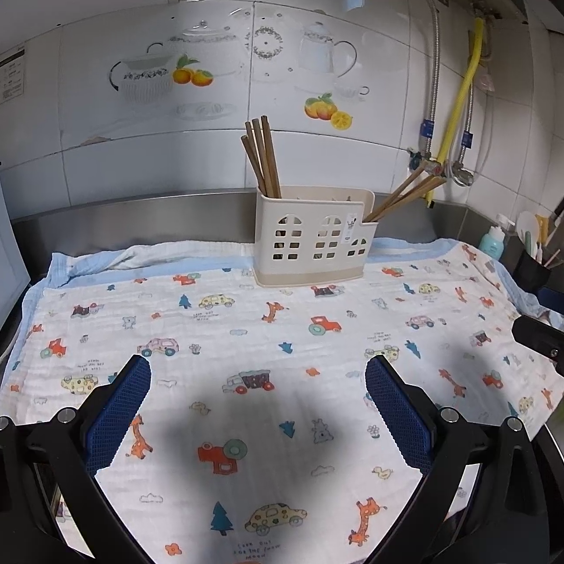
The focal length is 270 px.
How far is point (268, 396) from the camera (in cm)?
26.4
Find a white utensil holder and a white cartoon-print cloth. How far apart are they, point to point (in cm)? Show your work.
White utensil holder: pixel (312, 236), depth ≈ 37.6 cm
White cartoon-print cloth: pixel (256, 452), depth ≈ 21.3 cm
Difference across the image ≈ 23.4 cm
Depth difference = 37.6 − 21.3 = 16.3 cm
Total distance = √(difference across the image² + depth difference²) = √(23.4² + 16.3²) = 28.5 cm
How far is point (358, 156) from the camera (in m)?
0.47
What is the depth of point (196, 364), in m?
0.29
